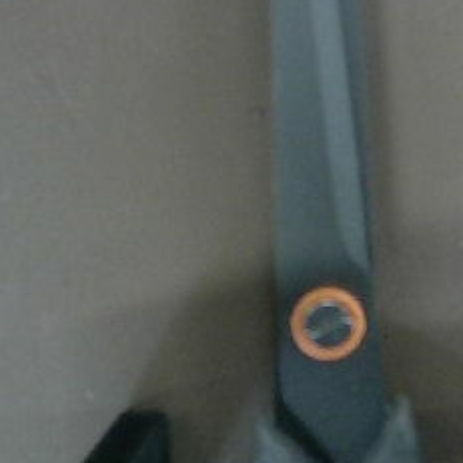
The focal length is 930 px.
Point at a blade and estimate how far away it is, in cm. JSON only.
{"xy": [331, 399], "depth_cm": 14.0}
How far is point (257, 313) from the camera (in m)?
0.143
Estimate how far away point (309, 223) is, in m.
0.137
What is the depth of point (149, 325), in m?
0.143
